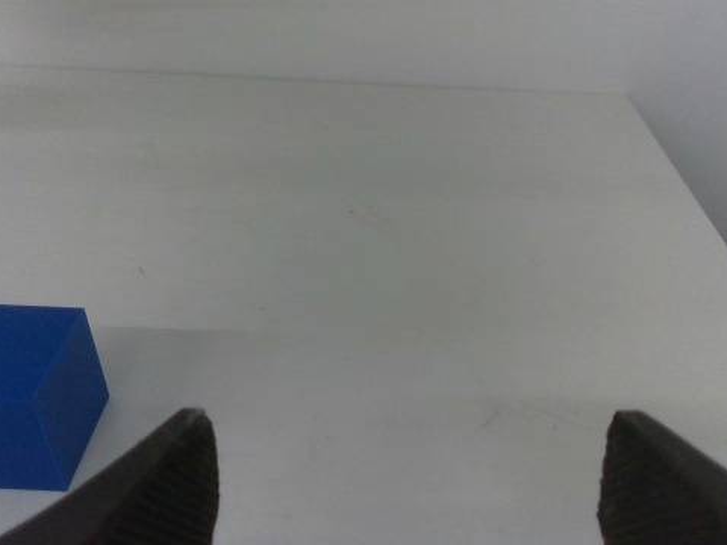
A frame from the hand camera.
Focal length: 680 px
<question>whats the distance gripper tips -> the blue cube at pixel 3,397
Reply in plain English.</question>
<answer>The blue cube at pixel 3,397 sits 18.2 centimeters from the gripper's fingertips.</answer>
